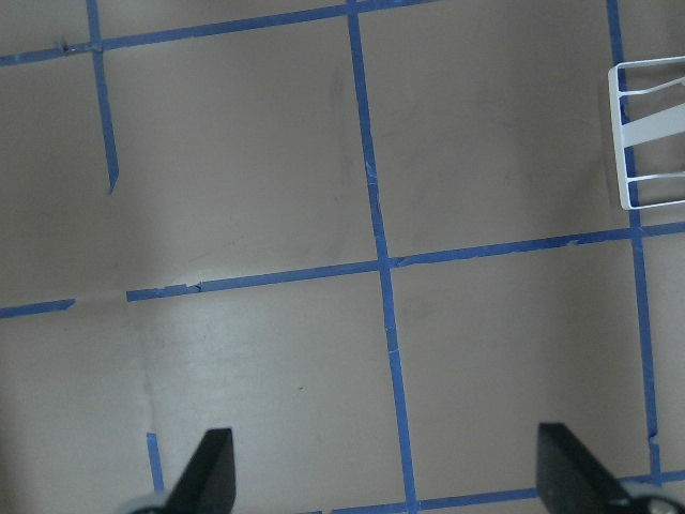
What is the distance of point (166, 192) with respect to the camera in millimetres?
476

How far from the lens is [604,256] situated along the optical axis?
18.44 inches

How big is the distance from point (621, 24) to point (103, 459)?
2.124 ft

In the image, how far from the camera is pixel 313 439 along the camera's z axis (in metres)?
0.49

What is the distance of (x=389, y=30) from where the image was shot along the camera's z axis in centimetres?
46.0

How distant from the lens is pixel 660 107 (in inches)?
17.99

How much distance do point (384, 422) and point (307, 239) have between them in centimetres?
19.3

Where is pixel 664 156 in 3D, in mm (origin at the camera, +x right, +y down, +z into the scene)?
(296, -93, 460)

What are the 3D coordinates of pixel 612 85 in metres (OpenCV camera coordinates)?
(0.243, -0.156, 0.451)

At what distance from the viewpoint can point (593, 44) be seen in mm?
456

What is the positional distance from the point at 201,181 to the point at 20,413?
0.971 feet

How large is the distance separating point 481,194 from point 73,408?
450 millimetres

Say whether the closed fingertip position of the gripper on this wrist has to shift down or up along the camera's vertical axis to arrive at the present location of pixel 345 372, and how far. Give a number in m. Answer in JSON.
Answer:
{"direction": "down", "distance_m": 0.054}

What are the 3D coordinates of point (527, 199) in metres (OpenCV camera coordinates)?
(0.171, -0.054, 0.467)

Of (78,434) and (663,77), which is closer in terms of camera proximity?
(663,77)

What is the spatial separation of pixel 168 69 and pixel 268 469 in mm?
397

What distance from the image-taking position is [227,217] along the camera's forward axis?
476 mm

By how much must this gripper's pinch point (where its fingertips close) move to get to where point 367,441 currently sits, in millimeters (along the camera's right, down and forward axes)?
(11, 123, 326)

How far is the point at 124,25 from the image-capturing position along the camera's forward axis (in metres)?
0.47

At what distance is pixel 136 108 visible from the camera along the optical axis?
1.546 feet

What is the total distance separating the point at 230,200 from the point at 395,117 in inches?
6.86

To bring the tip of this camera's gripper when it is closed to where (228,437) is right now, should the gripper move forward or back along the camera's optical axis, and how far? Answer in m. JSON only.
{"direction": "back", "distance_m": 0.018}

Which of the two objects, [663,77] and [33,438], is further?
[33,438]

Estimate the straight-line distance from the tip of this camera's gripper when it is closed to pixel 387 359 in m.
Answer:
0.32
